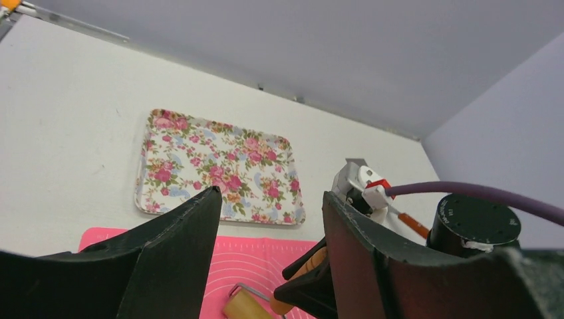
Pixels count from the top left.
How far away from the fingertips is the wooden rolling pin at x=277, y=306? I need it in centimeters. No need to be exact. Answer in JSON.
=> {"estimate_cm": 25}
